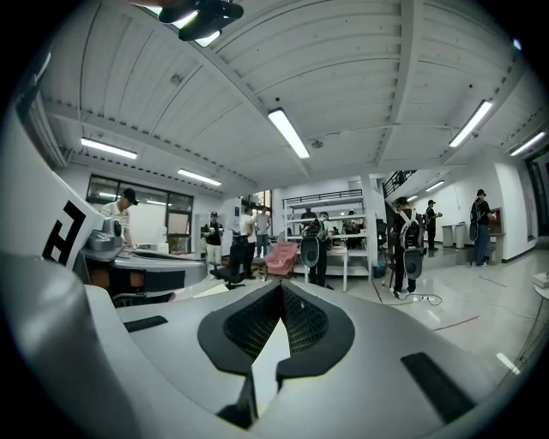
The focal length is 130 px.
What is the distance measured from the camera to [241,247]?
6.383 ft

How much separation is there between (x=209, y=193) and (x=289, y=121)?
4.276 m

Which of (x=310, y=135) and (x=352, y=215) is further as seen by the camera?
(x=352, y=215)

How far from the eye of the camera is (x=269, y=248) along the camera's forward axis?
15.060 ft

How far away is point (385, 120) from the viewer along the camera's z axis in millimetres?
1454

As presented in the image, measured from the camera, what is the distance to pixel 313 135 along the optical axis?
2091 mm

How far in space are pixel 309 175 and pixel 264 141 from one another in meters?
1.620

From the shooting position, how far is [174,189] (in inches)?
138.21

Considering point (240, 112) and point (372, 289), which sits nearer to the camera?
point (240, 112)

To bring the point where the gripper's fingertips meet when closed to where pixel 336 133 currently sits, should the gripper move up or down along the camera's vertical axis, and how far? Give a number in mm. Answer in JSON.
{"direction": "up", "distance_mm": 1368}

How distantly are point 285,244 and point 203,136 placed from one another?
289.7 cm

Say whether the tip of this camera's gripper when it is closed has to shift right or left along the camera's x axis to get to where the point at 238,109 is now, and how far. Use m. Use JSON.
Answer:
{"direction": "left", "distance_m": 0.619}

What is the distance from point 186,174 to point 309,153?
106.80 inches

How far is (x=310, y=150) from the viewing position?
2.563m

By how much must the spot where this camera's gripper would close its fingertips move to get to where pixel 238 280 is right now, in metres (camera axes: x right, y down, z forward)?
(-0.702, 0.965, 1.820)

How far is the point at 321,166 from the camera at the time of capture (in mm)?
3268

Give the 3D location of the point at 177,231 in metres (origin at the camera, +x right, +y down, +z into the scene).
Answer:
(-3.553, 0.430, 3.686)

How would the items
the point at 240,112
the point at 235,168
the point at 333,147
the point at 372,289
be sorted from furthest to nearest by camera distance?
1. the point at 235,168
2. the point at 333,147
3. the point at 372,289
4. the point at 240,112

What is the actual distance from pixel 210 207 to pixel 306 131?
171.95 inches

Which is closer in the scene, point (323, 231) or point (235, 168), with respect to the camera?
point (323, 231)

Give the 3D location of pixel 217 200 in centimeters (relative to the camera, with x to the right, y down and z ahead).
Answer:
(-267.7, -75.5, 496.7)

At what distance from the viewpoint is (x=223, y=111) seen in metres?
1.450

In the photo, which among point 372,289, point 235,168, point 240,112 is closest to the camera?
point 240,112

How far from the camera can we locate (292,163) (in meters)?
3.096

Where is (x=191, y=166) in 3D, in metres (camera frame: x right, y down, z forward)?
(-2.325, -1.329, 2.785)

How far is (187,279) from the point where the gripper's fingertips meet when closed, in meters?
0.093

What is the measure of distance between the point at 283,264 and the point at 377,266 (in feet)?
6.824
